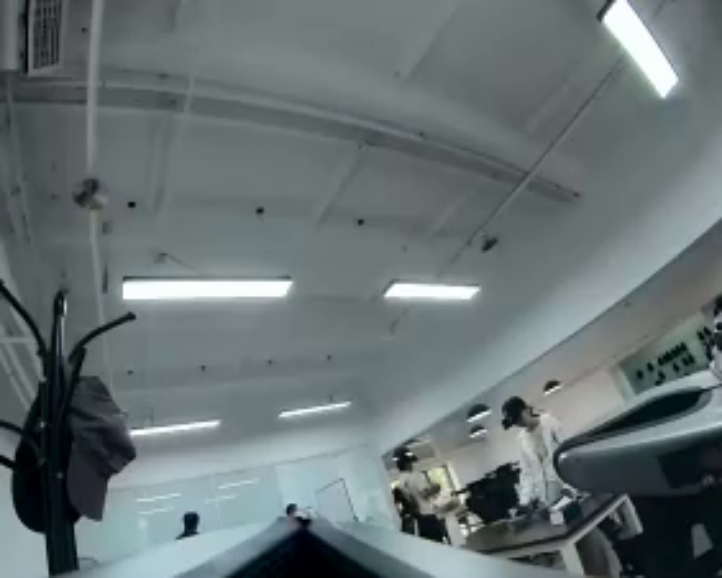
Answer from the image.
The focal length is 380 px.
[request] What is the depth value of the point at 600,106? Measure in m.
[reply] 3.2 metres
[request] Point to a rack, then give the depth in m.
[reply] 62,436, 0.5 metres
